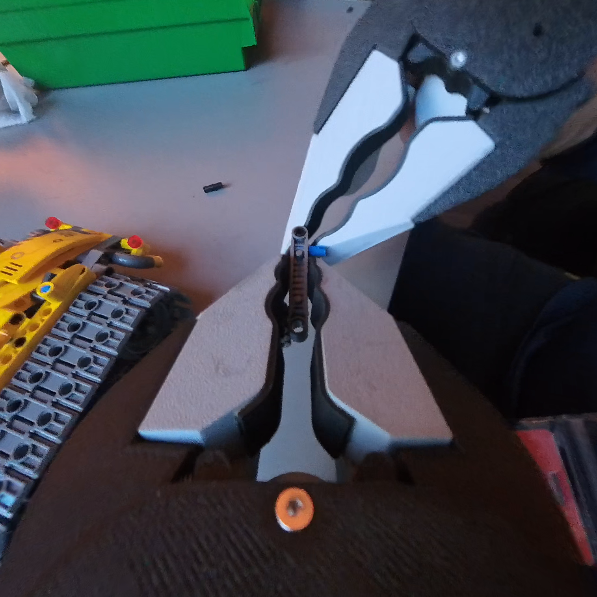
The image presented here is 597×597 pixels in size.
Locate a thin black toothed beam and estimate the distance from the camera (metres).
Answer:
(298, 284), 0.134 metres

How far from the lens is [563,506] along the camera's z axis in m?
0.152

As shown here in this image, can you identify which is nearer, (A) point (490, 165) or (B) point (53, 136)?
(A) point (490, 165)

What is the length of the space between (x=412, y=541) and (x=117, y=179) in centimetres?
32.6

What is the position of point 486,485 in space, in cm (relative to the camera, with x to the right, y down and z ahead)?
(3.3, 3.3, 5.8)

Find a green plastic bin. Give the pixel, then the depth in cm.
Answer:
(116, 4), 30.6 cm

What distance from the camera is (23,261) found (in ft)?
0.522

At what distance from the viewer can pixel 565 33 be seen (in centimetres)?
10.5

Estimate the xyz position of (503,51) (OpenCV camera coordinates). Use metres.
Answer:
(0.074, -0.090, 0.112)

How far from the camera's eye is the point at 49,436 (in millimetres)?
124

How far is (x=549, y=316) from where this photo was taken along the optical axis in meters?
0.257

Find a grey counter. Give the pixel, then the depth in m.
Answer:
(149, 139), 0.311 m

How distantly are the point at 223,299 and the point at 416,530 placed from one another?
0.251 ft

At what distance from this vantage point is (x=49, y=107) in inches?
14.12

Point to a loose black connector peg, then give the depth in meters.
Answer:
(213, 187), 0.259 meters

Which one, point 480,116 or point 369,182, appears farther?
point 369,182

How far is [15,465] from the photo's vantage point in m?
0.119

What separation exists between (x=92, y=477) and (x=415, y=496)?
56 millimetres

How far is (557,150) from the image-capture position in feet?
0.574

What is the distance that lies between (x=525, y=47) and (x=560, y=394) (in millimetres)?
189

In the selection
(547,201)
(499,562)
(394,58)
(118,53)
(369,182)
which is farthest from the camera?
(547,201)
